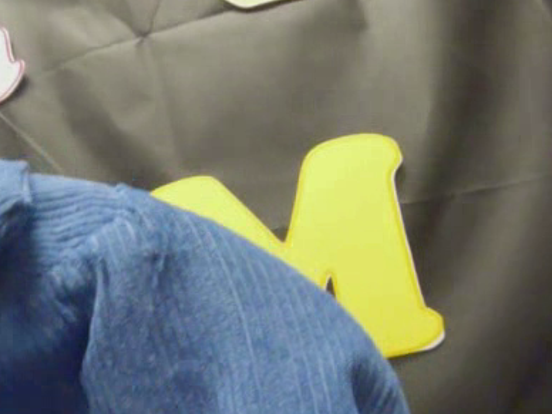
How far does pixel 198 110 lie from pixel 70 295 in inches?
21.11

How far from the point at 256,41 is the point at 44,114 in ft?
1.136

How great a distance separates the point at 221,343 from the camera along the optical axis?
0.344ft

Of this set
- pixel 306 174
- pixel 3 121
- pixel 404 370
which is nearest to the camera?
pixel 404 370

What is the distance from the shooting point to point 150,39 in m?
0.652

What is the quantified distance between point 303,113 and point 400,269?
244 mm

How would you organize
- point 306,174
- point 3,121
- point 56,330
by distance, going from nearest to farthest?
point 56,330 < point 306,174 < point 3,121

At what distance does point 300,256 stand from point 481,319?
230mm

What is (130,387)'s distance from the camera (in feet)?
0.312

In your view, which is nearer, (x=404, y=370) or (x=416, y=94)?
(x=404, y=370)

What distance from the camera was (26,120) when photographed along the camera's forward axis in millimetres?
640

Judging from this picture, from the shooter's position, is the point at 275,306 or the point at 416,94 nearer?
the point at 275,306

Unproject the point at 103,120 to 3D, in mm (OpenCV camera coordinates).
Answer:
(-238, -152, 621)

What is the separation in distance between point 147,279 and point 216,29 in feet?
2.071

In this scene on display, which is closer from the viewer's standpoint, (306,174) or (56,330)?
(56,330)

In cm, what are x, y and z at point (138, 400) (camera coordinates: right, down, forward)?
(-3.1, 5.2, 9.5)

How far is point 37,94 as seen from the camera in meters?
0.651

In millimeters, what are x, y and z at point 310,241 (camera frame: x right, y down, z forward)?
(40, 42, 521)

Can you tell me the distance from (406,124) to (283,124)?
6.15 inches

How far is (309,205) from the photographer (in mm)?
533

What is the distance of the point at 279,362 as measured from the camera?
106mm

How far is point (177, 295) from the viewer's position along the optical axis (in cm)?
10.5

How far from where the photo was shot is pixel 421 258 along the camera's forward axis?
506mm
